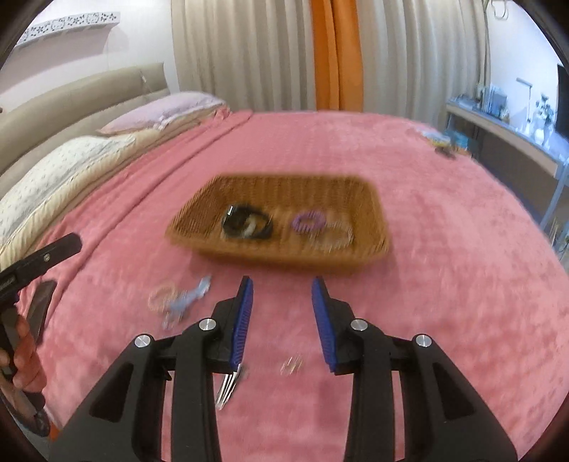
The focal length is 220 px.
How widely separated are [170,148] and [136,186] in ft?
1.097

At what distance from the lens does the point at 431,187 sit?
0.433m

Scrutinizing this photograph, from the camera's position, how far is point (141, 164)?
25.94 inches

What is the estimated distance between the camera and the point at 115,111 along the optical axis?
0.931 m

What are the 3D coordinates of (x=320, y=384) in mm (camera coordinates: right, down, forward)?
(35, 146, 169)

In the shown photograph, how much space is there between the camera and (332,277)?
0.886 feet

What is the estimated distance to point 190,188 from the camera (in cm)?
50.7

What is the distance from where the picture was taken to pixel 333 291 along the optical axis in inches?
9.98

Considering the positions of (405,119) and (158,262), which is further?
(405,119)

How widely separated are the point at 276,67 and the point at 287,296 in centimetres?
198.6

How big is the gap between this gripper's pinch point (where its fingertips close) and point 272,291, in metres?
0.139

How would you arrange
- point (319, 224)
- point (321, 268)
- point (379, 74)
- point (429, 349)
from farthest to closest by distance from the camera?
point (379, 74)
point (319, 224)
point (321, 268)
point (429, 349)

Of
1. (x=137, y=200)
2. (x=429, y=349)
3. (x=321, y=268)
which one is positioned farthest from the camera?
(x=137, y=200)

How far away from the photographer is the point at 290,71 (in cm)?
154.7

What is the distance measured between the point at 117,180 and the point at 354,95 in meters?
1.873

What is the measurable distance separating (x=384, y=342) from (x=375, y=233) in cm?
20.2

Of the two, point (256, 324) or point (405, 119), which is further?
point (405, 119)

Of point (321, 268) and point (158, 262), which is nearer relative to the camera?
point (321, 268)

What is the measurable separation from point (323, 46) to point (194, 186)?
1.777 m

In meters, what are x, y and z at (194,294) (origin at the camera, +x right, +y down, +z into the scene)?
(-0.116, 0.083, 0.261)

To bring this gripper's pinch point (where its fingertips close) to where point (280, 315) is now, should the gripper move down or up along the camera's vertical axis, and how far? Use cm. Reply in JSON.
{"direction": "down", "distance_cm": 5.9}

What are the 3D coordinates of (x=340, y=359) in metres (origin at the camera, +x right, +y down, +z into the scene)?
(0.020, 0.044, 0.064)

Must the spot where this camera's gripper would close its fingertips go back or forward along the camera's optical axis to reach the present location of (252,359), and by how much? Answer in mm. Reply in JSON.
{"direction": "forward", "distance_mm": 67}

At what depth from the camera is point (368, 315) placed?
22.2cm

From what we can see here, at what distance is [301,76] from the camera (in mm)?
1563

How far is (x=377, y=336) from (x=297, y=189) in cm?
32.4

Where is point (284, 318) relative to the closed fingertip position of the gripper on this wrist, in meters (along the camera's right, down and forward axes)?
(0.000, 0.061, 0.103)
